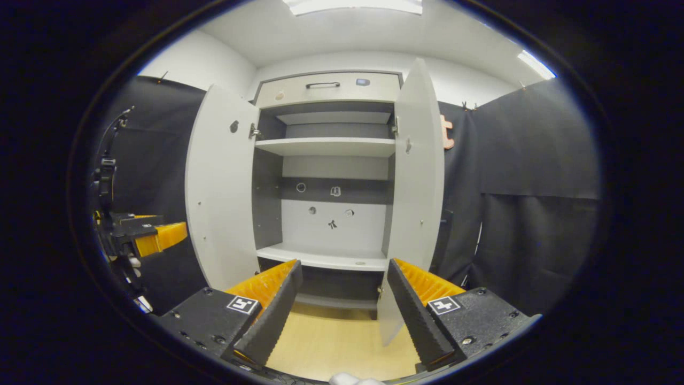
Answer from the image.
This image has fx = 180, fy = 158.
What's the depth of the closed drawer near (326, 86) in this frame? 47.1 cm.
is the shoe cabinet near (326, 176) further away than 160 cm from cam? No.
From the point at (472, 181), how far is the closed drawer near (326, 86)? 110.5 cm.
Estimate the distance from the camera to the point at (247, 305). 6.2 cm.
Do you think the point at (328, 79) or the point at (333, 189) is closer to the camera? The point at (328, 79).
